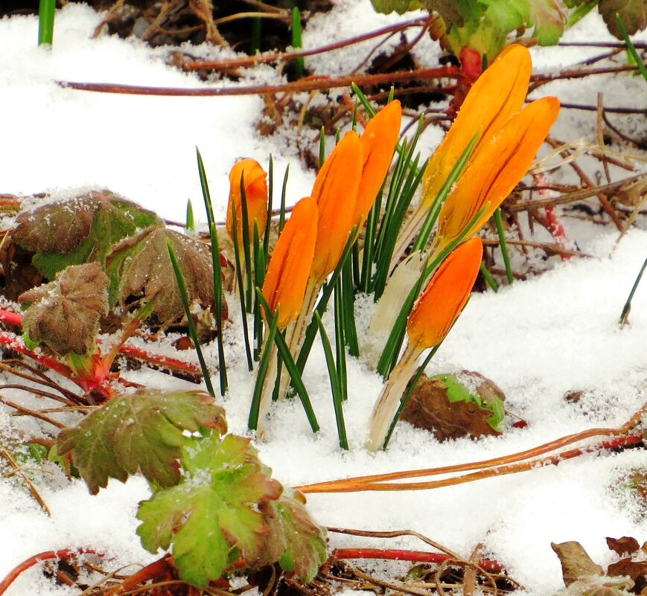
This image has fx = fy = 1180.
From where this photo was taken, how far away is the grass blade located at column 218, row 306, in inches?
12.2 inches.
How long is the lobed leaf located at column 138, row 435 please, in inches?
1.5 inches.
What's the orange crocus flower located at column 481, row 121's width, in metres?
0.022 metres.
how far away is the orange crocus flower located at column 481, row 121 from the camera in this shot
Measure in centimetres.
30.6 centimetres.
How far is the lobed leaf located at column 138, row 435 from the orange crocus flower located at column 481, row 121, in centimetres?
11.9 centimetres.
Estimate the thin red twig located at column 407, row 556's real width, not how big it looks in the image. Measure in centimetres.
0.2 centimetres.
